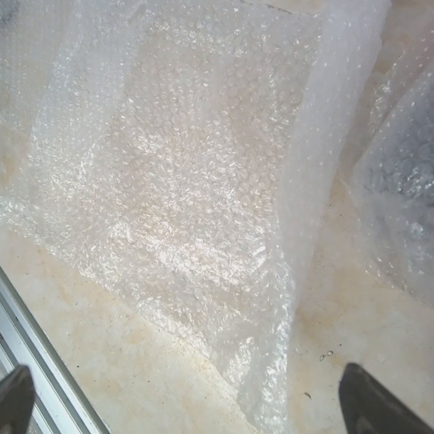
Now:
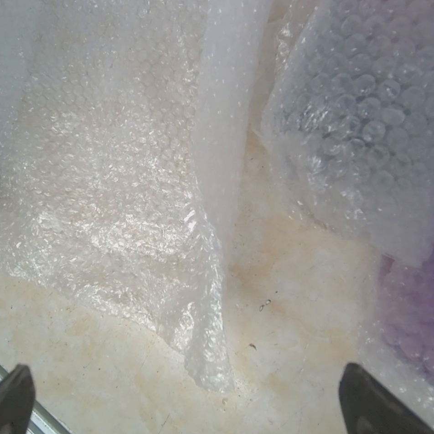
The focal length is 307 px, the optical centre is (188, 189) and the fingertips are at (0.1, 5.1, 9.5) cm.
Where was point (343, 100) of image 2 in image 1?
out of view
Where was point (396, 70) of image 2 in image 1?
out of view
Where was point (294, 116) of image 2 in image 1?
[394, 178]
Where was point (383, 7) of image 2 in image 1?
out of view
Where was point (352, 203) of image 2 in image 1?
out of view
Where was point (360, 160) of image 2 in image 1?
out of view
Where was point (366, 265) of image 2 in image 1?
out of view
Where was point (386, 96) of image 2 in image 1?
out of view
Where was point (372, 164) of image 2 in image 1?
out of view
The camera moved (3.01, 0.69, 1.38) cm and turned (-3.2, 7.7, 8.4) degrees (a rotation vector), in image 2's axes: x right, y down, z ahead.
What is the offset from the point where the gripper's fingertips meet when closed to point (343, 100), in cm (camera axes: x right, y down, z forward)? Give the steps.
Same point in image 1: out of view, so can't triangulate
Depth by eye: about 15.1 cm
Right of the camera: about 7.6 cm
Down from the camera: about -4.1 cm
Offset = (right, down, depth) - fingertips = (7.6, -4.1, 15.1) - (0.1, 5.1, 9.5) = (7.5, -9.2, 5.6) cm
Between the fingers? no
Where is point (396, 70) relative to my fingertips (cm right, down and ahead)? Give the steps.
Same point in image 1: out of view, so can't triangulate
Depth by eye: about 14.2 cm
Right of the camera: about 9.7 cm
Down from the camera: about -5.2 cm
Offset = (right, down, depth) - fingertips = (9.7, -5.2, 14.2) - (0.1, 5.1, 9.5) = (9.6, -10.3, 4.7) cm
Between the fingers? no
